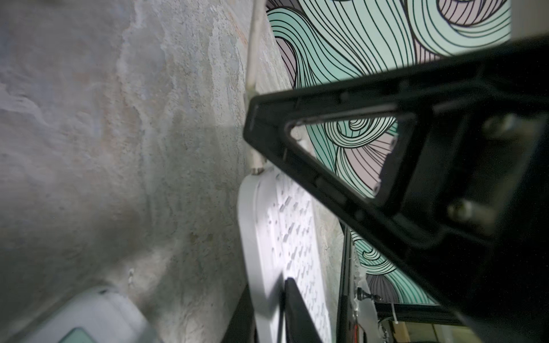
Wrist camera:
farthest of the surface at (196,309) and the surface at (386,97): surface at (196,309)
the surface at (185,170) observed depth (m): 0.133
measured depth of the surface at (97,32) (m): 0.109
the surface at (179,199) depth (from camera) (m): 0.124
